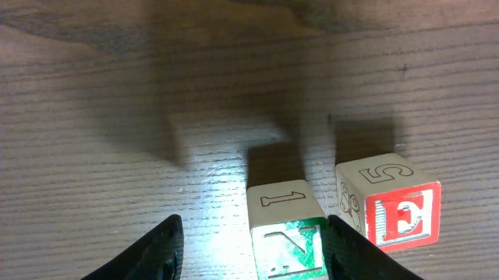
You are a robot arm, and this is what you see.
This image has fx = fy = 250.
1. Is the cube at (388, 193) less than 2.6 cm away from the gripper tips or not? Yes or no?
no
